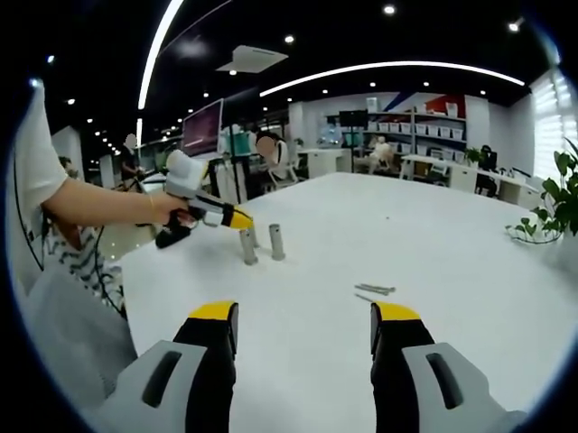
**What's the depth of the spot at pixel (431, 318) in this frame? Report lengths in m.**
It's 0.181 meters away.

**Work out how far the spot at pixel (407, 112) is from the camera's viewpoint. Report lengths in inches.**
It's 153.0 inches away.

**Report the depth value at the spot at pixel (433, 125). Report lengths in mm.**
Estimated at 3552 millimeters.

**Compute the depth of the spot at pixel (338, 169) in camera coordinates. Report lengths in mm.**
Maybe 3875 millimeters.

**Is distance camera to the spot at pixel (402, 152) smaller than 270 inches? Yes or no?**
yes

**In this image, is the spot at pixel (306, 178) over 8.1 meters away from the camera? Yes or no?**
no

